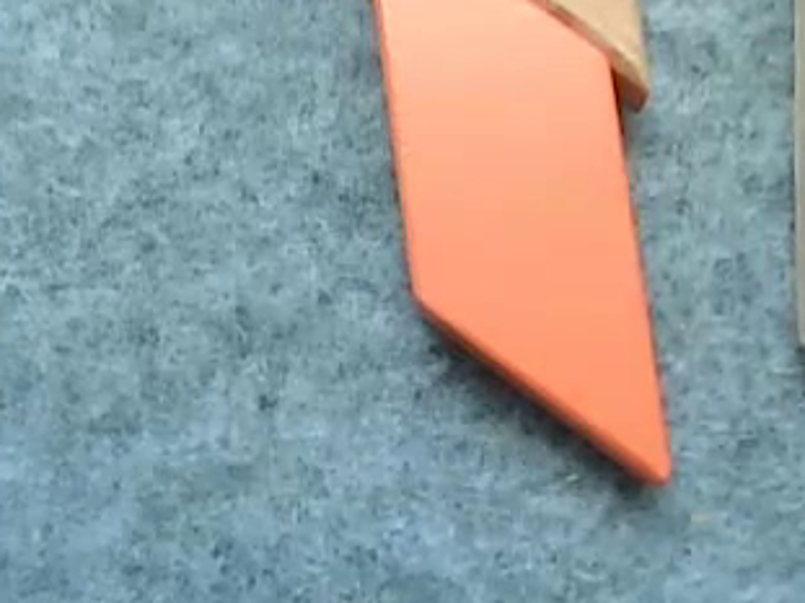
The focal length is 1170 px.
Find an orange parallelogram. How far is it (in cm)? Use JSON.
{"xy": [516, 208], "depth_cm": 12.8}
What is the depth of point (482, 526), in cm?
13.5
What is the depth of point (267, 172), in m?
0.138
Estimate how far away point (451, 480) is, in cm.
13.5
